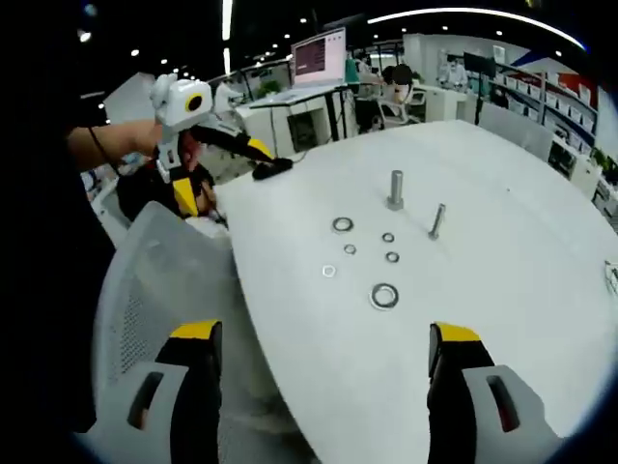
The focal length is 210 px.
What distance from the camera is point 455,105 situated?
6.581 ft

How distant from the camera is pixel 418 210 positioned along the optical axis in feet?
1.059

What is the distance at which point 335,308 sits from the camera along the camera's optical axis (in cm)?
23.0

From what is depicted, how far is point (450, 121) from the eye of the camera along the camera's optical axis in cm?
73.7

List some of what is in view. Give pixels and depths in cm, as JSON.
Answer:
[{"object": "bolts", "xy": [396, 188], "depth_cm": 30.5}]

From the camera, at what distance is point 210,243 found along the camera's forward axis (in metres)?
0.303

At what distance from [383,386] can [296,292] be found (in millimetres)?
155

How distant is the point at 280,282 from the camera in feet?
0.880

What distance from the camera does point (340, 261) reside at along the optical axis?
27.8 cm

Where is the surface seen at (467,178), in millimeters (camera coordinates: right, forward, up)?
(355, 373, 136)

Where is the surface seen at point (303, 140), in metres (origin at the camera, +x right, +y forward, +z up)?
(-0.156, 2.277, 1.149)

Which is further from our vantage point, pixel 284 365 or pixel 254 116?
pixel 254 116

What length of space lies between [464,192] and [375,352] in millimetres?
359

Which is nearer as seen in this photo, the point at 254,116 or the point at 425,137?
the point at 425,137

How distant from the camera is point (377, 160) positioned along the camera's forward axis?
47.1 centimetres

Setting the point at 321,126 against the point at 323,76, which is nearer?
the point at 323,76

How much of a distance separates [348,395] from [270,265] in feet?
0.668

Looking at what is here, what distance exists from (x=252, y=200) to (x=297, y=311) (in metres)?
0.280
